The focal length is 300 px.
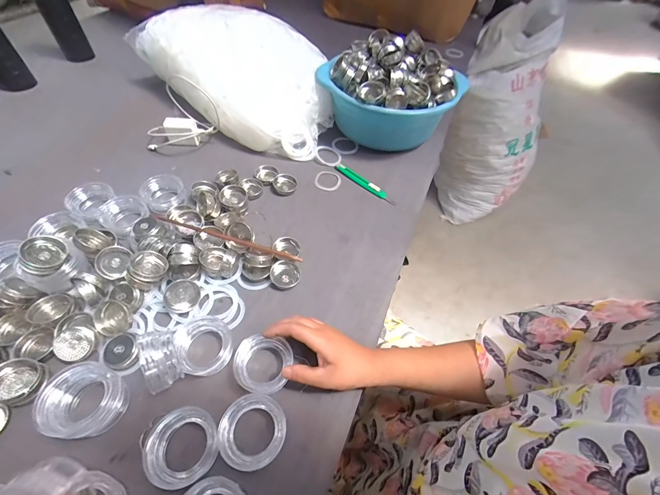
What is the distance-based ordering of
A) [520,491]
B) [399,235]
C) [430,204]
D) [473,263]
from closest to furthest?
1. [520,491]
2. [399,235]
3. [473,263]
4. [430,204]

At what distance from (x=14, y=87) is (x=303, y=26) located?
986 millimetres

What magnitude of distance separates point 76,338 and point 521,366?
0.53m

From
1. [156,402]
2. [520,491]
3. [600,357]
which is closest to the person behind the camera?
[520,491]

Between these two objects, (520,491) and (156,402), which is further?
(156,402)

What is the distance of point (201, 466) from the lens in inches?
12.07

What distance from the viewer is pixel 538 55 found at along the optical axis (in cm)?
109.0

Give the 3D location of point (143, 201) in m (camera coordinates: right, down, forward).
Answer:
(-0.311, -0.077, 0.505)

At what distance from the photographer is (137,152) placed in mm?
687

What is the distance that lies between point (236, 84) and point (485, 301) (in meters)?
1.18

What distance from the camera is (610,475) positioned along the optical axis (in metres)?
0.18

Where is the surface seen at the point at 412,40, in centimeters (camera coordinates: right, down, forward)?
(16.7, -42.1, 61.4)

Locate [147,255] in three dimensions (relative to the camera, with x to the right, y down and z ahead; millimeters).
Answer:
(-254, 12, 420)

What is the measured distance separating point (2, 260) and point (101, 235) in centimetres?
12.9

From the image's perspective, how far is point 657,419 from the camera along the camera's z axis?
0.616 ft

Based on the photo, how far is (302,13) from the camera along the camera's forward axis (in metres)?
1.22

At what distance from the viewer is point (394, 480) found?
39.4 centimetres

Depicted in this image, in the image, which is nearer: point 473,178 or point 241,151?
point 241,151

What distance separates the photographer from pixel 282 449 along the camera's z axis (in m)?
0.32

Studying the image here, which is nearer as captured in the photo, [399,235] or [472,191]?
[399,235]

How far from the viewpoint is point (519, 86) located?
1118 mm

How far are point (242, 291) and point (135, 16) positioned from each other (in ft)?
3.55

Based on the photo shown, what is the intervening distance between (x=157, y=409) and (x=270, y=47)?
2.228ft
